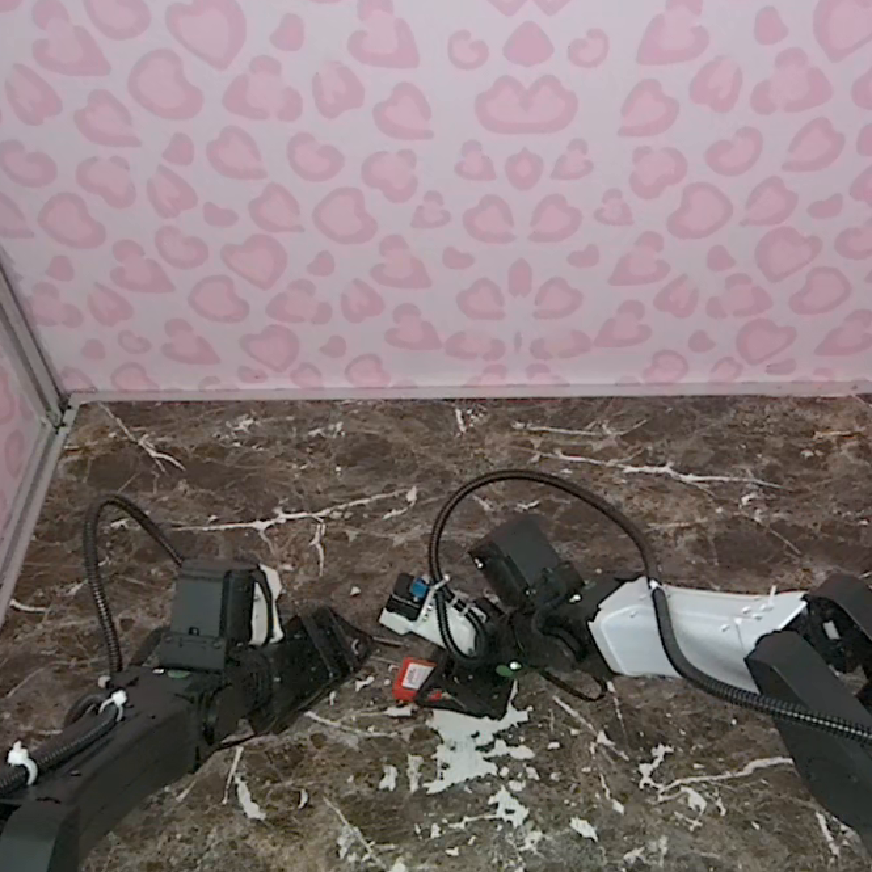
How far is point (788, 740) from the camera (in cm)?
58.5
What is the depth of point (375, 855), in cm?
87.1
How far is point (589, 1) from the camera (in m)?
0.909
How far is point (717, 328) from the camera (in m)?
1.199
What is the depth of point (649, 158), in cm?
103.1
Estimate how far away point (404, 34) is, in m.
0.932
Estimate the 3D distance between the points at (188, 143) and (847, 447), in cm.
82.2
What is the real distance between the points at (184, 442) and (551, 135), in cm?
56.0
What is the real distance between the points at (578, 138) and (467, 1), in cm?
17.9
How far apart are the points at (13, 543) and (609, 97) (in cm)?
82.7
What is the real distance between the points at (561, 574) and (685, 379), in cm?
52.3
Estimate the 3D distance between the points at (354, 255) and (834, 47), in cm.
53.5
